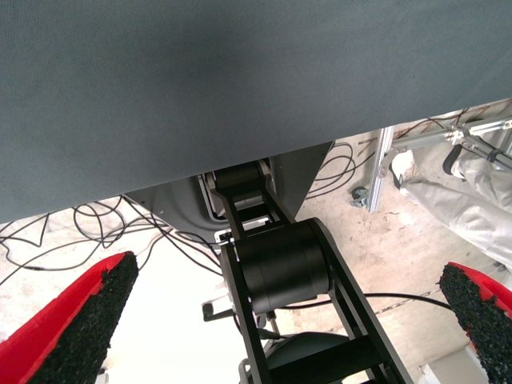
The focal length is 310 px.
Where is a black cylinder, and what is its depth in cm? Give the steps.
Pixel: (282, 259)
Edges: (245, 278), (322, 254)
Size in the image = √((322 − 245)² + (278 − 254)²) = 81 px
Real size ≈ 11.8 cm
Depth = focal length × real size ÷ size in the image = 310 × 11.8 ÷ 81 = 45.2 cm
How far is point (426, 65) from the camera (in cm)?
17.4
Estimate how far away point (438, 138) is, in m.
1.235
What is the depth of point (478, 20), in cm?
16.7
